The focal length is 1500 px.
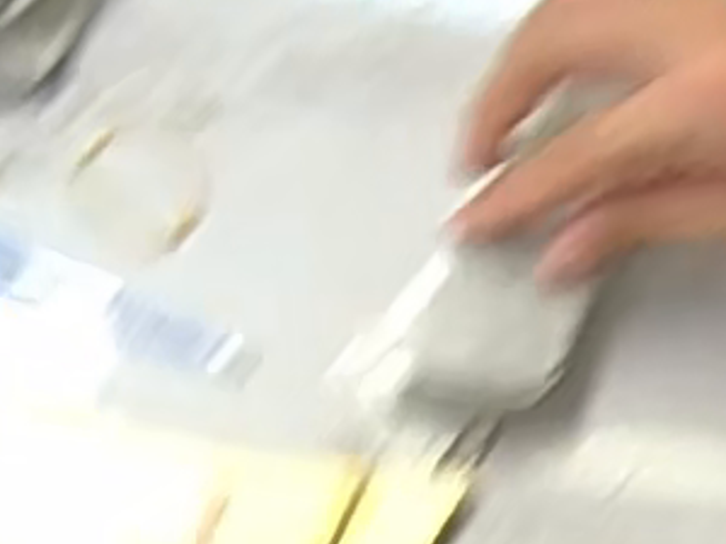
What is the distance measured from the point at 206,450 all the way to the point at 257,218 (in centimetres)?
8.1

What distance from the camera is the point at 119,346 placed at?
455mm

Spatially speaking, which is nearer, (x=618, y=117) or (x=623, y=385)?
(x=618, y=117)

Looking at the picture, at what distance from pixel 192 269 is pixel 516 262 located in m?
0.103

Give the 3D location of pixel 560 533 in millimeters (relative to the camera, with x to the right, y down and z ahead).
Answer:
(56, 75, 434)

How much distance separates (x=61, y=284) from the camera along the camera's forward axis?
1.519ft

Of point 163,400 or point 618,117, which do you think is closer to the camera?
point 618,117

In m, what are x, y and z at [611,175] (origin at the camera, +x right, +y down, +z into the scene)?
(0.065, -0.025, 0.413)

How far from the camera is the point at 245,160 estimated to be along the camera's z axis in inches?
19.38

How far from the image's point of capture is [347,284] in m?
0.461

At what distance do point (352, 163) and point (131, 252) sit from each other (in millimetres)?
76

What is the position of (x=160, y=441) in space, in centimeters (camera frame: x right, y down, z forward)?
(-6.0, 5.0, 44.1)

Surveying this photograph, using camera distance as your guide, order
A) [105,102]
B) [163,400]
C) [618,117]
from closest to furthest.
[618,117]
[163,400]
[105,102]

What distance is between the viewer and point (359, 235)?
46.9cm

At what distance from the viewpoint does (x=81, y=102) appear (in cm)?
49.8

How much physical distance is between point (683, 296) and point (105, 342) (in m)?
0.177

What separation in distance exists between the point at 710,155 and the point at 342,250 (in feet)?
0.378

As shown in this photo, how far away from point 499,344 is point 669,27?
0.096m

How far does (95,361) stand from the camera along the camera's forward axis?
45.0 cm

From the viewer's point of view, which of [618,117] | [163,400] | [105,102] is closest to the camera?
[618,117]

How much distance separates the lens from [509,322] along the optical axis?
436 mm

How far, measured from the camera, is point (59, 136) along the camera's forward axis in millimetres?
496
